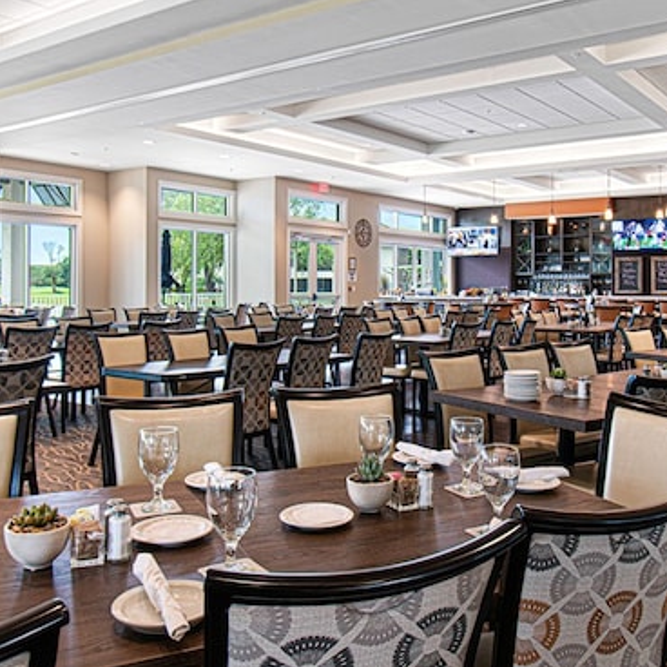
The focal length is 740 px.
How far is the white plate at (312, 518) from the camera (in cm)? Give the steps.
Edges: (278, 516), (354, 516)
Real span: about 18.0 cm
Span in pixels = 354 - 278 = 76 px
Distance from the camera = focal length * real span / span in pixels = 740 * 18.0 / 76 = 175.3 cm
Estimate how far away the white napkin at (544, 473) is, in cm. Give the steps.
Edges: (519, 475), (569, 471)
Real span: about 14.3 cm
Span in pixels = sqrt((569 - 519)^2 + (475 - 471)^2) = 50 px
Distance from the camera = focal length * real span / span in pixels = 740 * 14.3 / 50 = 211.6 cm
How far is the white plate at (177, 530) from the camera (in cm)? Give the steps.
Edges: (131, 533), (213, 528)
Real span: about 18.2 cm
Span in pixels = sqrt((213 - 131)^2 + (533 - 528)^2) = 82 px
Distance from the camera = focal length * real span / span in pixels = 740 * 18.2 / 82 = 164.2 cm
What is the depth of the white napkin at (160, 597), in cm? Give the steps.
Edges: (138, 554), (184, 636)
Real span: about 15.8 cm
Span in pixels = sqrt((184 - 138)^2 + (636 - 554)^2) = 94 px
Distance from the camera = focal length * real span / span in pixels = 740 * 15.8 / 94 = 124.4 cm
